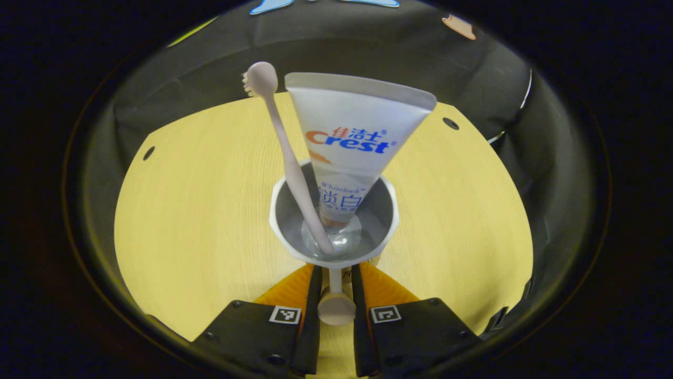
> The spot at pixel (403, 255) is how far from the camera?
8.1 inches.
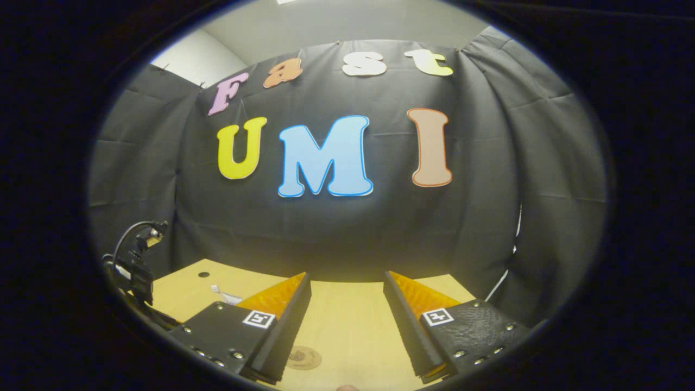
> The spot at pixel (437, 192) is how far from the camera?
20.6 inches.
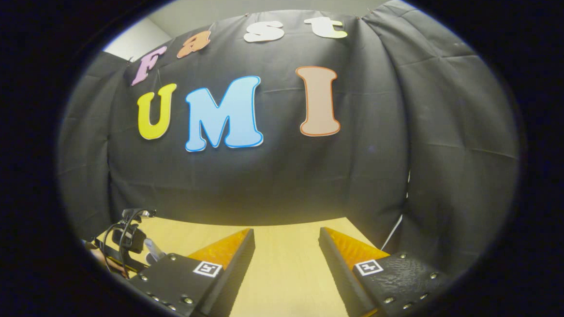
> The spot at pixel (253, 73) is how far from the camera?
21.1 inches.
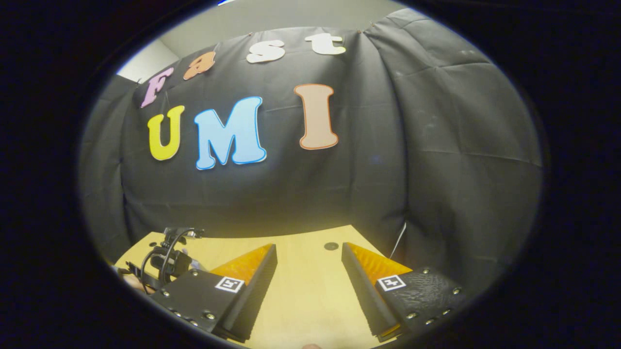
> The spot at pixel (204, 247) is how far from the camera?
17.8 inches.
